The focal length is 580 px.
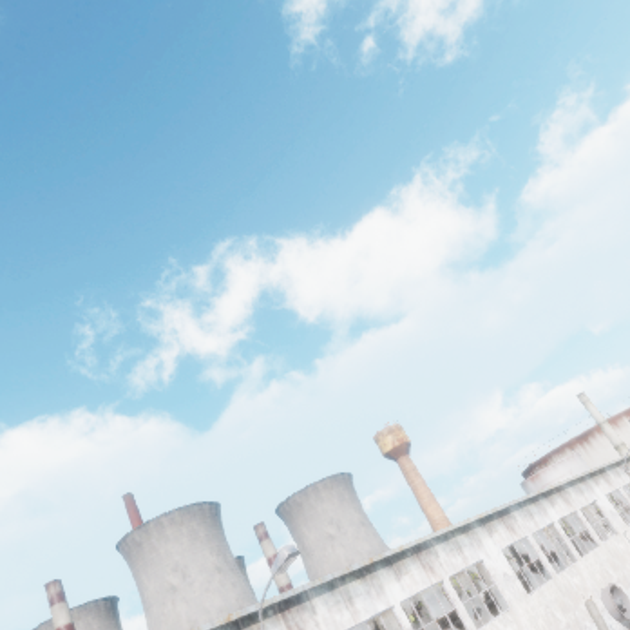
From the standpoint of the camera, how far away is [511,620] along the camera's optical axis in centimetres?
2816

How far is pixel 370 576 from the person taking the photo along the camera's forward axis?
24.3 metres

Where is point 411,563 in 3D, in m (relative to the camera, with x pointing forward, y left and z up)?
(26.43, -4.45, -11.93)

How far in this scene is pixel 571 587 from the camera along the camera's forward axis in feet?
110

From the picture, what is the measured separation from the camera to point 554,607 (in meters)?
31.1

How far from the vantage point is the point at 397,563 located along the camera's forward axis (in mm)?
25821

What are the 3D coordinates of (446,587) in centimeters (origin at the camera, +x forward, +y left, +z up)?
(2699, -619, -1331)

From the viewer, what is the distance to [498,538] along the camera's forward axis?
32166 mm

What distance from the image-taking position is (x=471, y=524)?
3150cm

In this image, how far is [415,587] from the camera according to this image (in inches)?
1005

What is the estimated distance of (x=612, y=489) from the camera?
4650 cm
